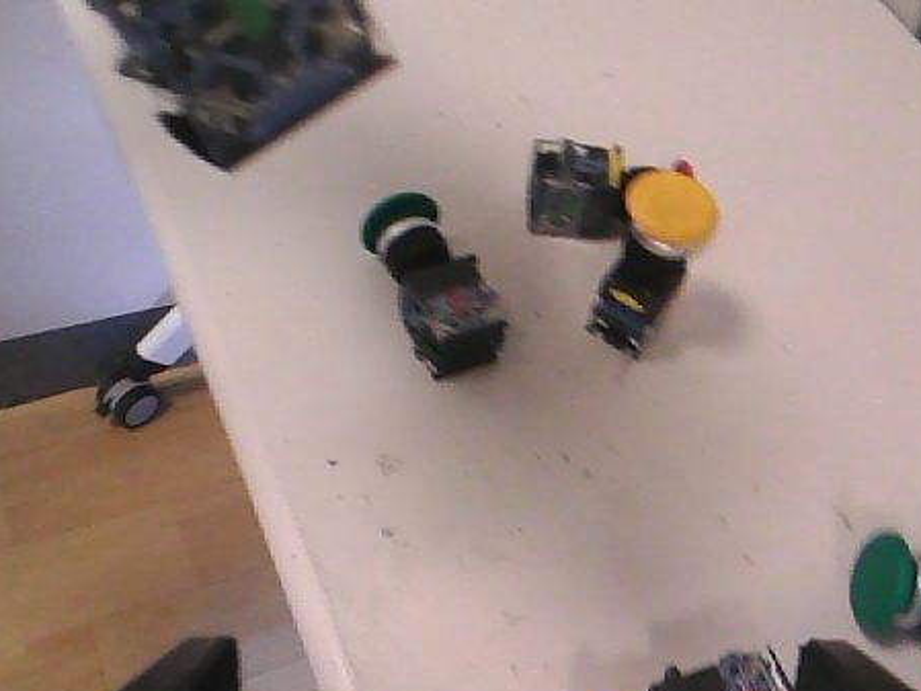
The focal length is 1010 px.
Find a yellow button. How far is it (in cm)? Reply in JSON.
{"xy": [673, 206], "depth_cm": 42.9}
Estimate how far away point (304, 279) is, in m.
0.459
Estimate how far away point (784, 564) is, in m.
0.426
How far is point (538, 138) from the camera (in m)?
0.531
